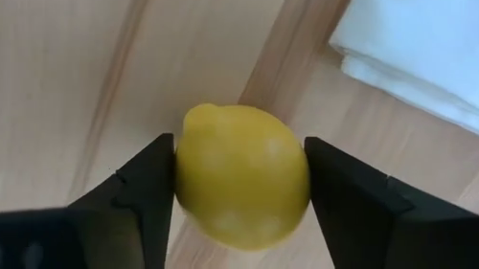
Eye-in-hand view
Operator: Does the yellow lemon seen at (241,189) have a width larger than 0.7 in?
Robot: Yes.
